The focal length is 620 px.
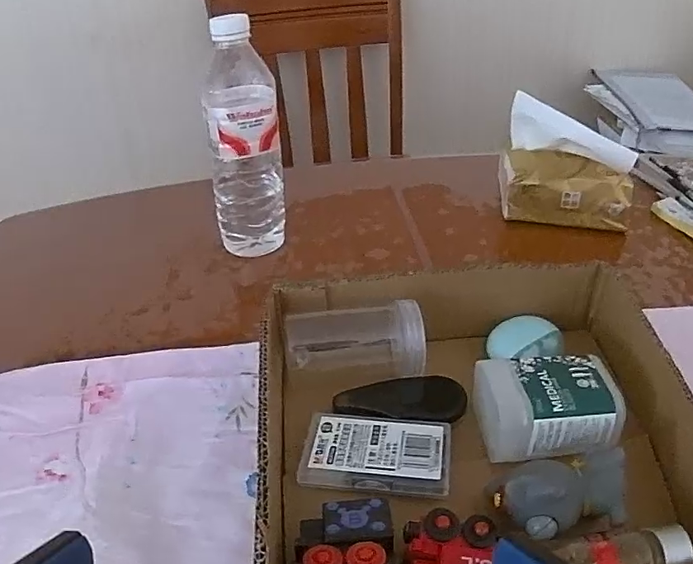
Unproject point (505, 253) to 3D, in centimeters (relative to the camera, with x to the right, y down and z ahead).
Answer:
(14.7, -2.9, 55.8)

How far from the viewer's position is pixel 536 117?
1.806ft

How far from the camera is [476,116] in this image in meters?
1.364

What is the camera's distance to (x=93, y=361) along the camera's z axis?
44.9 centimetres

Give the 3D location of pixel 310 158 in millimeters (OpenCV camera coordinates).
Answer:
(-74, -268, 1305)

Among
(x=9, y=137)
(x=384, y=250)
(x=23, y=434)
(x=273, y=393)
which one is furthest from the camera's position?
(x=9, y=137)

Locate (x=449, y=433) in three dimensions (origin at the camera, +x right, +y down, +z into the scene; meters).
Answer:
(0.063, 0.089, 0.359)

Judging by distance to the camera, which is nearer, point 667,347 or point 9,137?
point 667,347

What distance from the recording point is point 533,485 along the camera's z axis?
282 mm

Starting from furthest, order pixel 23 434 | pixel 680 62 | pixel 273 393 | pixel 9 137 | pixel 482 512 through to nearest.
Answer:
pixel 680 62, pixel 9 137, pixel 23 434, pixel 273 393, pixel 482 512

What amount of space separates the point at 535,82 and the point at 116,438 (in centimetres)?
125.4

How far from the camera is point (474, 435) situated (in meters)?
0.369

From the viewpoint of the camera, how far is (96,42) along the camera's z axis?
1.127 m

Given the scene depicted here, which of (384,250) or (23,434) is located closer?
(23,434)

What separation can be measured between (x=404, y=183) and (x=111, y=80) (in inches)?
32.30

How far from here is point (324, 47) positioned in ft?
3.846

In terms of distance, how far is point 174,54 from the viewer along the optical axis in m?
1.178

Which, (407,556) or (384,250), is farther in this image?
(384,250)

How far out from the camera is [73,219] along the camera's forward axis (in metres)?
0.647

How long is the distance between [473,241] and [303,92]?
0.774m

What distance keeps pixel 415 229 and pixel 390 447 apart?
0.939 ft

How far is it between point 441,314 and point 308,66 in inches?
35.51

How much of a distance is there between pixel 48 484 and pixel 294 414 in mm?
174
